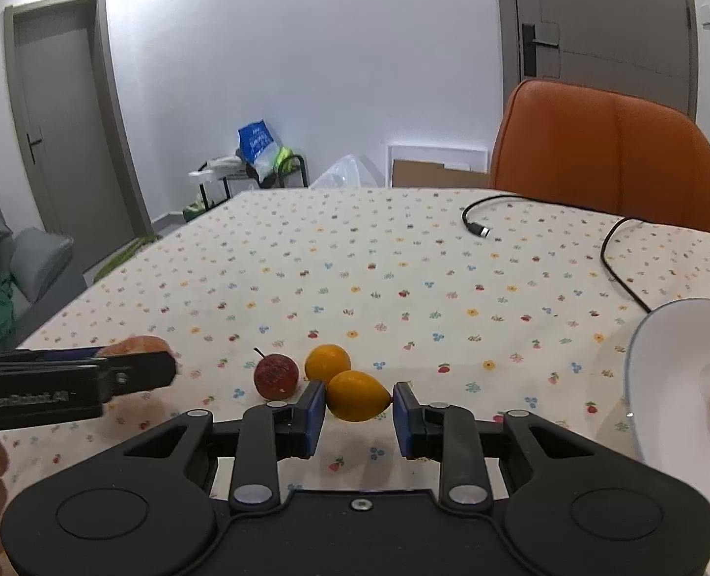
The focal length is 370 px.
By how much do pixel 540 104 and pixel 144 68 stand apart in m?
2.577

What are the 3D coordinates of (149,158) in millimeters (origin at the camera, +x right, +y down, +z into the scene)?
(-1505, -961, 2274)

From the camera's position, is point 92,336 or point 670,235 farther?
point 670,235

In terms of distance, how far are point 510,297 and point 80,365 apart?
0.256m

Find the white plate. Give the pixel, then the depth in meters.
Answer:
(666,370), 0.145 meters

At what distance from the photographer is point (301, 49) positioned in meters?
1.498

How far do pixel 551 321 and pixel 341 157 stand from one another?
167.9 centimetres

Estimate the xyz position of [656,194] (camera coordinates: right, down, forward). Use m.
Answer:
(0.478, -0.156, 0.424)

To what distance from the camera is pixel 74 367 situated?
4.23 inches

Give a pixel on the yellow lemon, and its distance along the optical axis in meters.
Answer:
(358, 395), 0.135 meters

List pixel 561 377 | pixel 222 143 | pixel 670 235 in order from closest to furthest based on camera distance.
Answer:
pixel 561 377 < pixel 670 235 < pixel 222 143

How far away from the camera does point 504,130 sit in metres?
0.427

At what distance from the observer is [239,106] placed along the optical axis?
1804 millimetres

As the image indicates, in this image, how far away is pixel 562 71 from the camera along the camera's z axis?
3.596 ft

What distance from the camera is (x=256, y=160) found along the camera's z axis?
169.3cm

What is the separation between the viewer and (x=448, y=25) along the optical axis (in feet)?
3.940

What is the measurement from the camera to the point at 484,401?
17.3 cm

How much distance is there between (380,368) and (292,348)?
5.9 centimetres

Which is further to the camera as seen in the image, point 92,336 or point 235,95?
point 235,95
